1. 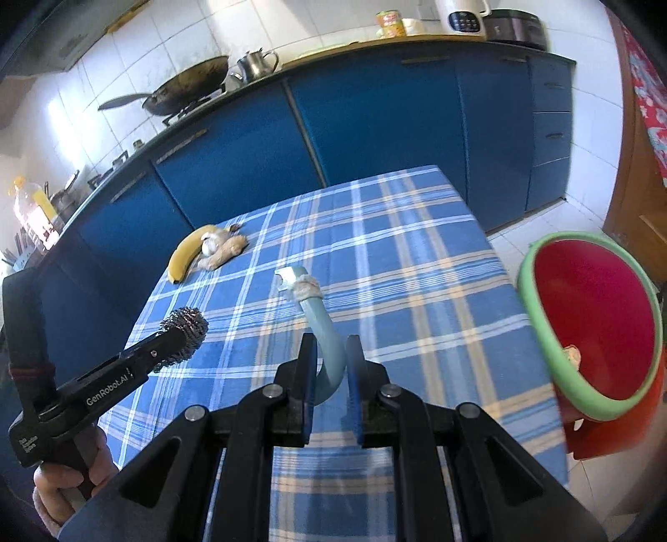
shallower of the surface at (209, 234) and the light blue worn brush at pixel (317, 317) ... The light blue worn brush at pixel (317, 317).
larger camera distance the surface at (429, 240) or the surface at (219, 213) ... The surface at (219, 213).
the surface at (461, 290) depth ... 215 millimeters.
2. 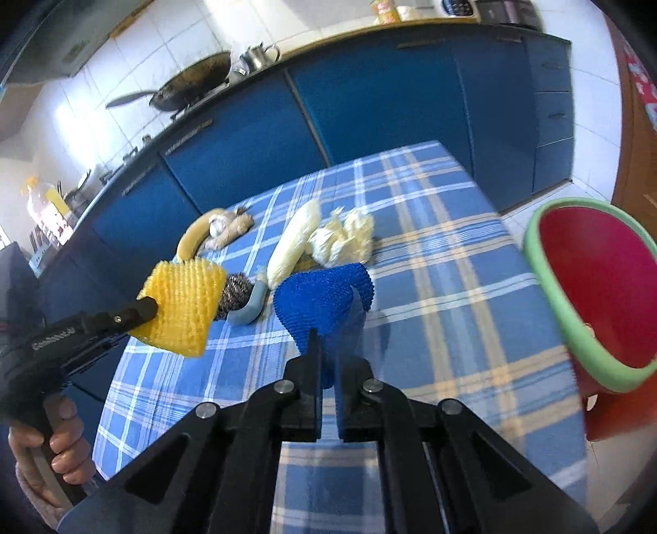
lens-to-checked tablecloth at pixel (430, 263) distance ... 206 millimeters.
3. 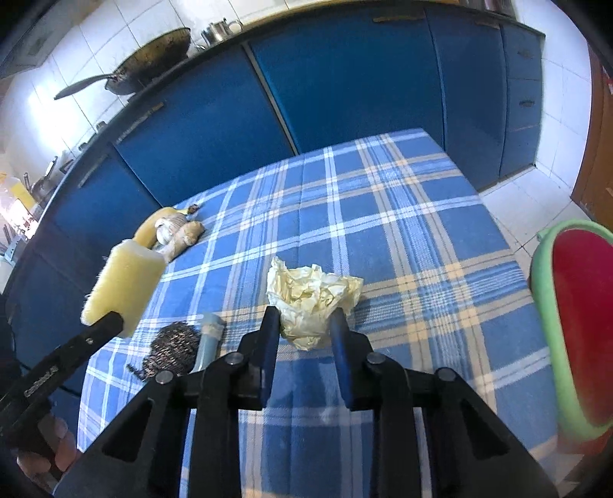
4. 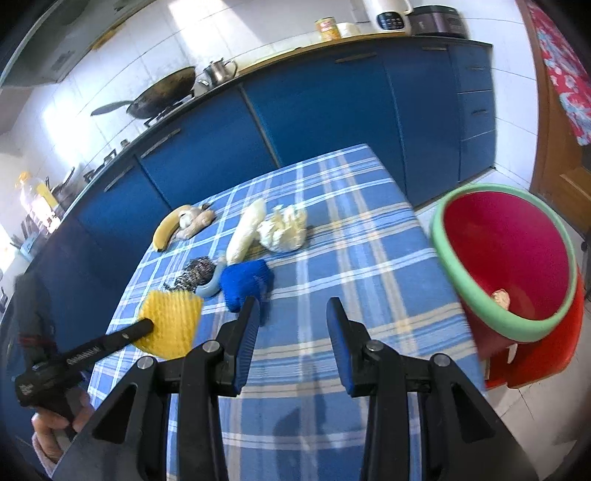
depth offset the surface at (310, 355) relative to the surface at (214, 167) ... -455 millimeters.
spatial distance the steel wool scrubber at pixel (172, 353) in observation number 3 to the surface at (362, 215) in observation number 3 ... 202 millimeters.
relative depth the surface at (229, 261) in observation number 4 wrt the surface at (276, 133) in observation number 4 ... -339 millimeters.
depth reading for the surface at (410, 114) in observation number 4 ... 656 millimeters.
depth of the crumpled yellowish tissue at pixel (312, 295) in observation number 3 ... 117 millimeters.
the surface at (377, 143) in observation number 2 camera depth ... 606 millimeters.
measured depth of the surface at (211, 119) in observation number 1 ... 463 millimeters.
